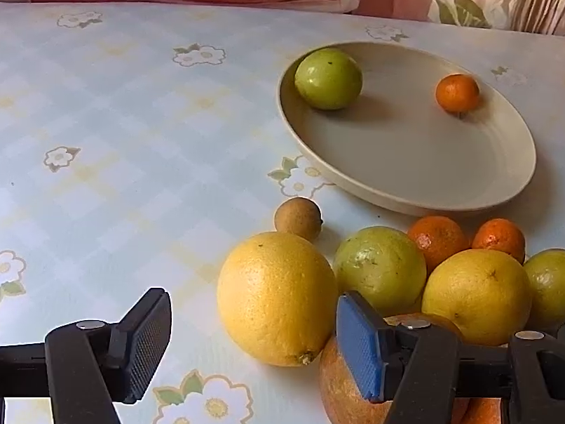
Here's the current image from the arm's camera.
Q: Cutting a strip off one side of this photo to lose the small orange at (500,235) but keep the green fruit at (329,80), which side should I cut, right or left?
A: right
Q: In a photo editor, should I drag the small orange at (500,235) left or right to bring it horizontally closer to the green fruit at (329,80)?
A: left
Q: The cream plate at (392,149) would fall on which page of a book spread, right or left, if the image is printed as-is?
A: right
